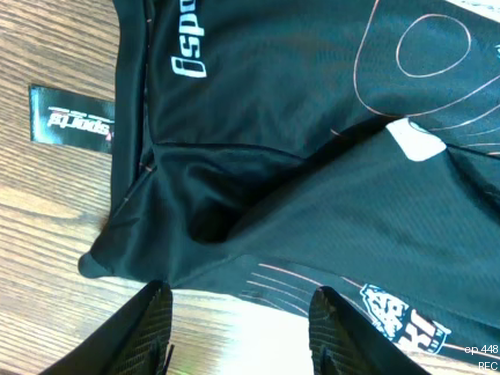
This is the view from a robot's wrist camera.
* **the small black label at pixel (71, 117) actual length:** 4 cm
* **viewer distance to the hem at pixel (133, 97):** 18 cm
